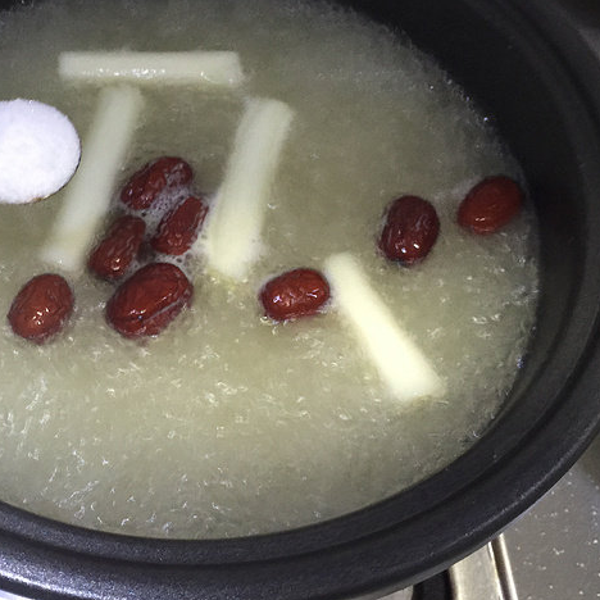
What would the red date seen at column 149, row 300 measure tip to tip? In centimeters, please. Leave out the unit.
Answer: 2.7
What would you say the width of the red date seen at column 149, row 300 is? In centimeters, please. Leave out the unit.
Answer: 1.8
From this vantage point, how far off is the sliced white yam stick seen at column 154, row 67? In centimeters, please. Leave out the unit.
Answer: 43.9
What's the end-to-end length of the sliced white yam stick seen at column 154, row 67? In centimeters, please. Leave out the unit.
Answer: 6.2
